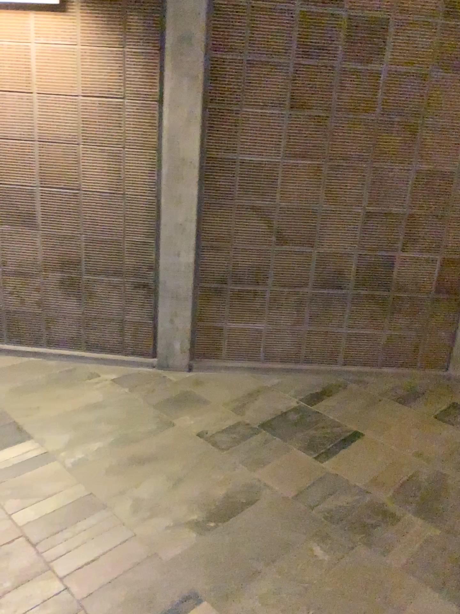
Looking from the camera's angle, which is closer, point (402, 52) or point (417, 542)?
point (417, 542)

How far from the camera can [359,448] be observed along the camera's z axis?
2.52 m

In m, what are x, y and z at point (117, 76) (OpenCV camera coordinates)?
(-0.60, -1.21, 2.76)

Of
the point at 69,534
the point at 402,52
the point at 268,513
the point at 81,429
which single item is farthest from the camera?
the point at 402,52

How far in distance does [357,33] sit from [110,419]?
2400mm

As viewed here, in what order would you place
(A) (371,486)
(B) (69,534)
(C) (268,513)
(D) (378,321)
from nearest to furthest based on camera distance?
1. (B) (69,534)
2. (C) (268,513)
3. (A) (371,486)
4. (D) (378,321)

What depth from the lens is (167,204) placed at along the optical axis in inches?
114

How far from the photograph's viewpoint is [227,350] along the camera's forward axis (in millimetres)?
3225

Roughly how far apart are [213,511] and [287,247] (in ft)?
5.22

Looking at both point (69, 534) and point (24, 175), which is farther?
point (24, 175)

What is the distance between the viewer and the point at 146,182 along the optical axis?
2.92m

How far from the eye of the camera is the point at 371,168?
2918 mm

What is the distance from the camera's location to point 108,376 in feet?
10.1

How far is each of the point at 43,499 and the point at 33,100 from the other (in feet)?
6.86

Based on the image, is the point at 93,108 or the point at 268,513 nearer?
the point at 268,513

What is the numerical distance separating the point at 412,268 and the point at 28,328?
95.3 inches

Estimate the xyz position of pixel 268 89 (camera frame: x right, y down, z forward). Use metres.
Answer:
(0.21, -1.15, 2.77)

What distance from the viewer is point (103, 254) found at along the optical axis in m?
3.05

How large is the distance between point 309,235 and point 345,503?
153 cm

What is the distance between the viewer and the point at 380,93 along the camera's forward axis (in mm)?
2801

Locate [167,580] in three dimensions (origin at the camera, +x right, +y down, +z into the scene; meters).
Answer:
(-0.20, 0.92, 1.68)

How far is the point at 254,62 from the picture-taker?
273 cm

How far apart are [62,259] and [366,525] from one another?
7.23 feet
